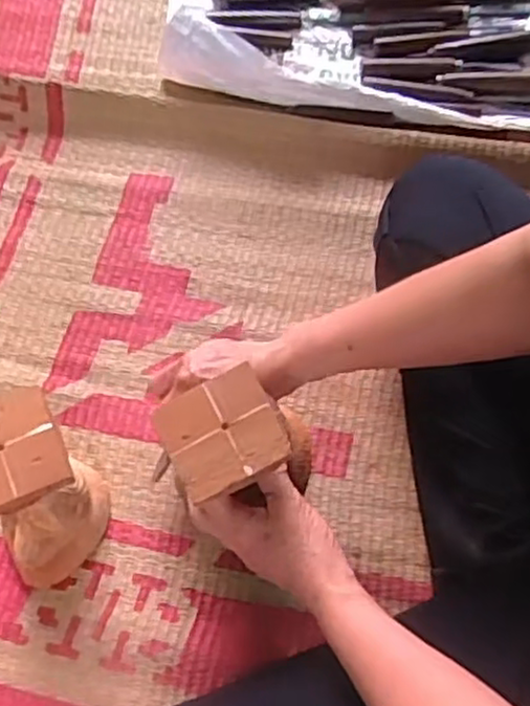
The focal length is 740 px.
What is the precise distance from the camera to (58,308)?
2.456 ft

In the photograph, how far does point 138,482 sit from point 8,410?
17.4 centimetres

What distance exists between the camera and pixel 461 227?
0.60m

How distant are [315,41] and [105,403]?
0.47 metres

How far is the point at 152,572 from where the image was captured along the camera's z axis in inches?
24.90

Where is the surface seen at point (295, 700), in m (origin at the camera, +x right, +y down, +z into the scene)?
(0.020, 0.223, 0.460)

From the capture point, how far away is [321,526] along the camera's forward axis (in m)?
0.52

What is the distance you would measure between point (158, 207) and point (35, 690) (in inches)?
18.49

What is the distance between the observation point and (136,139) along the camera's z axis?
0.81m

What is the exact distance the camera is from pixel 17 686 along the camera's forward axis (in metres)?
0.60

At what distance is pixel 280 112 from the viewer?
0.80 metres

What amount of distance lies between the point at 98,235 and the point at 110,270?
1.85 inches

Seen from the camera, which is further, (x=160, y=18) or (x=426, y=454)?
(x=160, y=18)

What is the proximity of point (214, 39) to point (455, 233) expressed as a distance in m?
0.34

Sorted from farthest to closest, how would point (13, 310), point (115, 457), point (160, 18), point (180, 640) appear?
1. point (160, 18)
2. point (13, 310)
3. point (115, 457)
4. point (180, 640)

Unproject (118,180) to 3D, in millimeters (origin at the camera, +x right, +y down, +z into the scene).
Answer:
(-154, -182, 805)

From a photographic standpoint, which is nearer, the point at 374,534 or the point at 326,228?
the point at 374,534

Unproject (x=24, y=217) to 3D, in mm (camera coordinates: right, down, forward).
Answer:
(-251, -141, 796)

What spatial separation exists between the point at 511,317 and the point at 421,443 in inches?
7.29

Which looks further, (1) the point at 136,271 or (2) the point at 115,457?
(1) the point at 136,271

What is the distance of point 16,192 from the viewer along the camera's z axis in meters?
0.81

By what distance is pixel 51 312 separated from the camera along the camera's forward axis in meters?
0.75

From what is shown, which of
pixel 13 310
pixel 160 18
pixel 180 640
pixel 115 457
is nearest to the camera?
pixel 180 640
